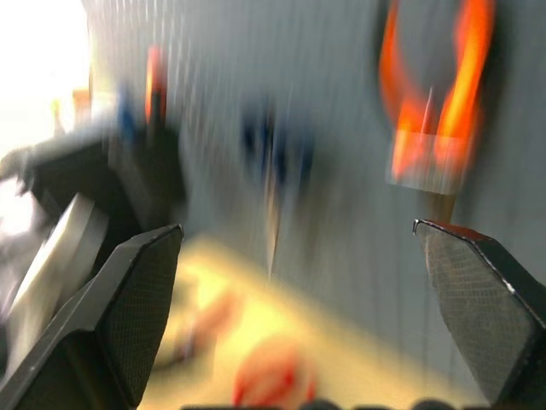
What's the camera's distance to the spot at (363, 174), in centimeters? 25.5
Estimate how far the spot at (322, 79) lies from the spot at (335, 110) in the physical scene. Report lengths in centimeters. 2.5
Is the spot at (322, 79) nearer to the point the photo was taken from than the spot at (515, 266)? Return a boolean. false
